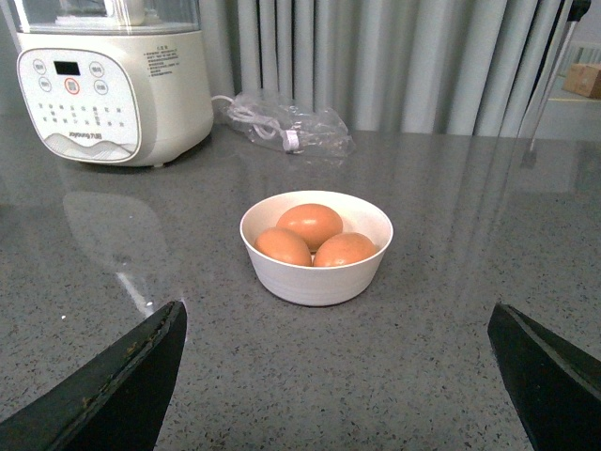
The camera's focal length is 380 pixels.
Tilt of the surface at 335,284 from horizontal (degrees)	75 degrees
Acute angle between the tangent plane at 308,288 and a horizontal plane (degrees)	76 degrees
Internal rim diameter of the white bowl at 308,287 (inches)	4.3 in
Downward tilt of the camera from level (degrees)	30 degrees
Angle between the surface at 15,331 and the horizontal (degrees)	0 degrees
